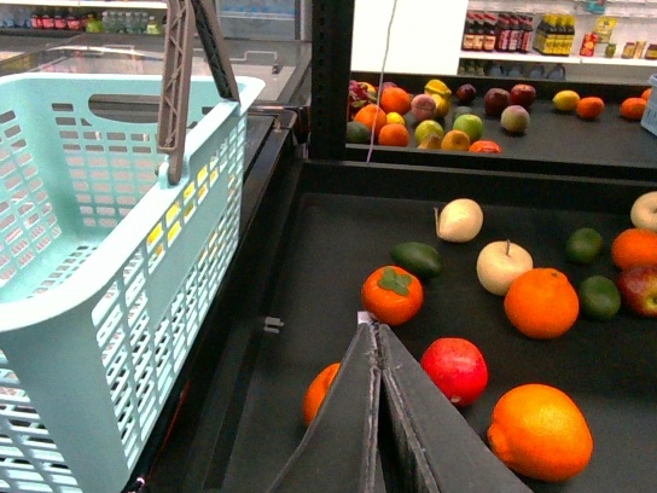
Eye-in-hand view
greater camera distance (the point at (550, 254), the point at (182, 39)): the point at (550, 254)
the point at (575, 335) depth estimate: 0.676 m
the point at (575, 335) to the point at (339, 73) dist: 0.625 m
